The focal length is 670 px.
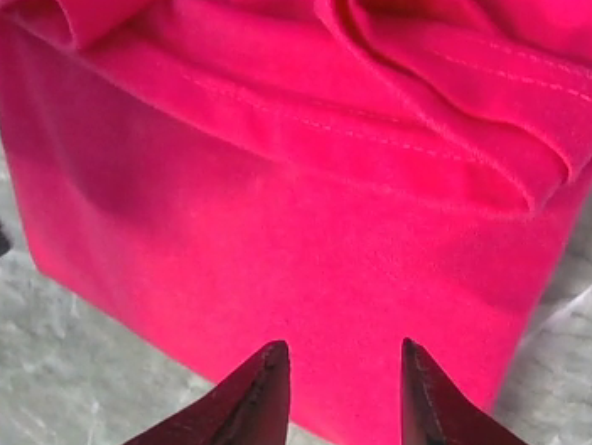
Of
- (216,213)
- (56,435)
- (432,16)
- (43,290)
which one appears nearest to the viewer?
(432,16)

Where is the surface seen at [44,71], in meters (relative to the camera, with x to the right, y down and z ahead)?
(-0.084, -0.050, 0.237)

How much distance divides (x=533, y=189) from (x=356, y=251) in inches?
2.78

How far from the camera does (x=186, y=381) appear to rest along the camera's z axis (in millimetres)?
286

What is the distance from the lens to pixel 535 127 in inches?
4.73

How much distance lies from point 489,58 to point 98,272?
179 millimetres

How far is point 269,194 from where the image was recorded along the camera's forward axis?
0.631 ft

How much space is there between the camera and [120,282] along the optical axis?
253 millimetres

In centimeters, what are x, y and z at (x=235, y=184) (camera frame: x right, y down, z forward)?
(-1.7, -1.1, 19.9)

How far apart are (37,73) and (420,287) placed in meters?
0.152

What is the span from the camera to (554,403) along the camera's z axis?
0.183 metres

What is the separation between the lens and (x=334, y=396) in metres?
0.205

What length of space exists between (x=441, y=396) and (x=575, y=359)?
9.0cm

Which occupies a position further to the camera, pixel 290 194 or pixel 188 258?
pixel 188 258

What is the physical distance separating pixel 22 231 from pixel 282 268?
6.75 inches

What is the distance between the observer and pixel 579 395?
0.178 metres

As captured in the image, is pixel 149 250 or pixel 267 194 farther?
pixel 149 250

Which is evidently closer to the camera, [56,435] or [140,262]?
[140,262]

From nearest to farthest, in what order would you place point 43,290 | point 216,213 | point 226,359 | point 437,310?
1. point 437,310
2. point 216,213
3. point 226,359
4. point 43,290

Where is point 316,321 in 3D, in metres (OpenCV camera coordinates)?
(0.006, 0.030, 0.198)

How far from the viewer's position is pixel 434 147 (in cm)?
14.9

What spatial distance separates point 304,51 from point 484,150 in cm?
6.8

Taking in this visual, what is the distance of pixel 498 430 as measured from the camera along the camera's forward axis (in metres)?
0.089
